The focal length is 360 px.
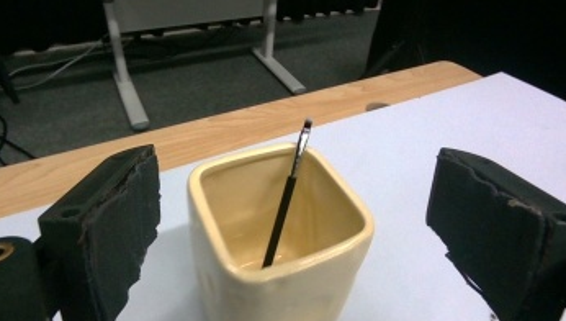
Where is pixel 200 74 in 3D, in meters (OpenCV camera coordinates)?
(-0.427, -0.442, 1.800)

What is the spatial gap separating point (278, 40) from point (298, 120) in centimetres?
184.8

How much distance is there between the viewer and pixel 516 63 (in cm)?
112.5

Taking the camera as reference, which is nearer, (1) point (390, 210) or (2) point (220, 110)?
(1) point (390, 210)

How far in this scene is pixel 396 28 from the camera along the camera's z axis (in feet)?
4.85

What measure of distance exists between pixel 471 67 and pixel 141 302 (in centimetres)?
135.6

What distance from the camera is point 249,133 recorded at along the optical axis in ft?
1.47

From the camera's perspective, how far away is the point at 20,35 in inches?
68.13

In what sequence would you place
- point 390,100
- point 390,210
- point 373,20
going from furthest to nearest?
1. point 373,20
2. point 390,100
3. point 390,210

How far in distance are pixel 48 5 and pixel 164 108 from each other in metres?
0.89

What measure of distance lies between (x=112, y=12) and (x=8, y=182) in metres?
1.28

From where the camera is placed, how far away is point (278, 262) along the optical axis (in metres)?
0.28

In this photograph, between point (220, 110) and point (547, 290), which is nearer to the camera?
point (547, 290)

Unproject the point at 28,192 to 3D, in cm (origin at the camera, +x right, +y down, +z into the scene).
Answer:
(-25.3, 3.2, 33.7)

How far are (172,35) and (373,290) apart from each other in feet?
7.13

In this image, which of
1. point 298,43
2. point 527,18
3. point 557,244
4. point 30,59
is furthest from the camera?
point 298,43

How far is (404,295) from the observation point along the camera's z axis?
10.95 inches

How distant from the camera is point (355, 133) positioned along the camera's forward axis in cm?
43.2

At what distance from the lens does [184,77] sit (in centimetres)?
175.6

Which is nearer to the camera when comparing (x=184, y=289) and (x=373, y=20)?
(x=184, y=289)

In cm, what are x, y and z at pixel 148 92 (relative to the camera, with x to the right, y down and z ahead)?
(-63.6, -32.0, 163.0)

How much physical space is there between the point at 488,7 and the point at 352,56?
97.0 centimetres

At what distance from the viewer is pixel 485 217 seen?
82 millimetres
